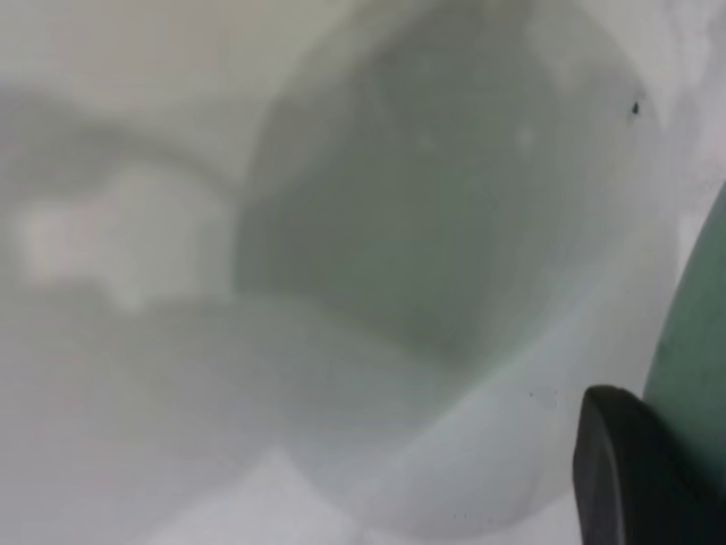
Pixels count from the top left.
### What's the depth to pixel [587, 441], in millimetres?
122 mm

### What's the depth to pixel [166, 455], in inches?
7.4 in

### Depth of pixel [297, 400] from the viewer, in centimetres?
20.9 cm

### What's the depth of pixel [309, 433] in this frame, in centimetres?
21.2 cm

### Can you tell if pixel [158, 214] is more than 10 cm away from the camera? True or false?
true

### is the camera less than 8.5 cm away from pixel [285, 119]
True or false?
false

